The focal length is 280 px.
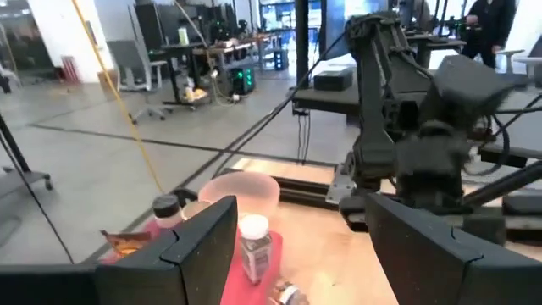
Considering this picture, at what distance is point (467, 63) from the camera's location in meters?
0.274

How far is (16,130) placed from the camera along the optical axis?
3.820 meters

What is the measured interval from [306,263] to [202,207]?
20.6 centimetres

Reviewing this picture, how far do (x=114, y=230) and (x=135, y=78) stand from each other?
2531 mm

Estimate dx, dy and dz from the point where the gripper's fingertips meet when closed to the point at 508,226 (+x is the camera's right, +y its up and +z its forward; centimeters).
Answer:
(20.3, -4.5, 13.6)

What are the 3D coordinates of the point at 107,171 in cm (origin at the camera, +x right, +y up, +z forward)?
(-159.7, -15.8, 263.4)

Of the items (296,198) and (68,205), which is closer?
(296,198)

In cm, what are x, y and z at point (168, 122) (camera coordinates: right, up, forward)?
(-145.0, 45.6, 380.8)

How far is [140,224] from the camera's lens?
6.248ft

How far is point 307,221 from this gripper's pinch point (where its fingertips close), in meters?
0.490

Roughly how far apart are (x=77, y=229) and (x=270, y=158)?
163.9cm

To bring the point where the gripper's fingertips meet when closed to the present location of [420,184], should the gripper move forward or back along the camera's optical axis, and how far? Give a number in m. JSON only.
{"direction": "forward", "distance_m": 0.158}

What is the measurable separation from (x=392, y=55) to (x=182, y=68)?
438.5cm

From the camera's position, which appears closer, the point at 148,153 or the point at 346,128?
the point at 148,153

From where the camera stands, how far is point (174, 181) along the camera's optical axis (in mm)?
2408

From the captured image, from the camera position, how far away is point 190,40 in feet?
13.617

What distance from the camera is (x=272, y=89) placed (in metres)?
4.932

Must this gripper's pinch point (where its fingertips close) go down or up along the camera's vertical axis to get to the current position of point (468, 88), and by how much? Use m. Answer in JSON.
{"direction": "up", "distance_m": 0.081}

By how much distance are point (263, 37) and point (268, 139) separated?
2.835 metres

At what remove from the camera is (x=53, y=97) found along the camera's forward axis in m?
5.266

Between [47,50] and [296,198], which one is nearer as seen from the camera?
[296,198]

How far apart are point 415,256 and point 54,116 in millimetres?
5603

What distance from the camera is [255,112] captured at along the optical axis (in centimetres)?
396.8

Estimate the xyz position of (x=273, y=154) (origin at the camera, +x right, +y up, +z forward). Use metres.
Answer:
(0.008, 0.006, 2.773)

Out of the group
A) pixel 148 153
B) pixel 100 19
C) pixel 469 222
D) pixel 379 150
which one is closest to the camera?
pixel 469 222

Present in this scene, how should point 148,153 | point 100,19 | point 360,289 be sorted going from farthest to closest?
point 100,19
point 148,153
point 360,289

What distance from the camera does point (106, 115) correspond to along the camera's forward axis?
4251 millimetres
